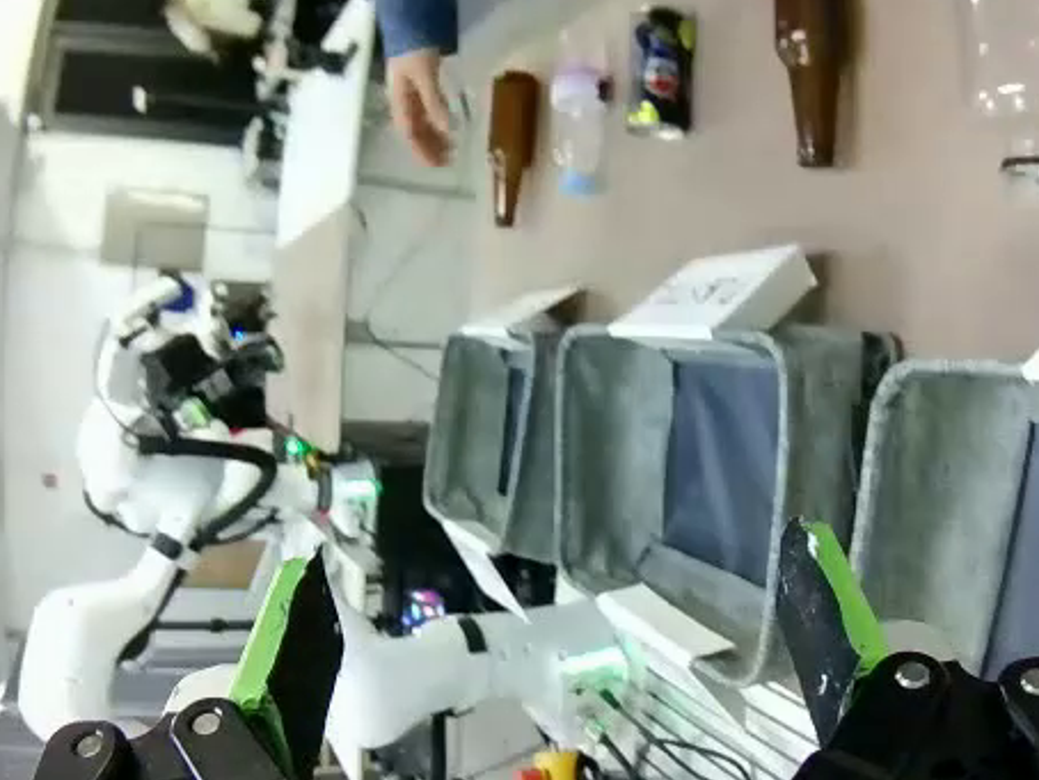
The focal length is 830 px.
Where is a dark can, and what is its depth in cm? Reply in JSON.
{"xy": [662, 92], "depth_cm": 68.7}
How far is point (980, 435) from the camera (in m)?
0.404
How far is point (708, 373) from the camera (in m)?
0.659
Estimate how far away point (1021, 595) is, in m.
0.387
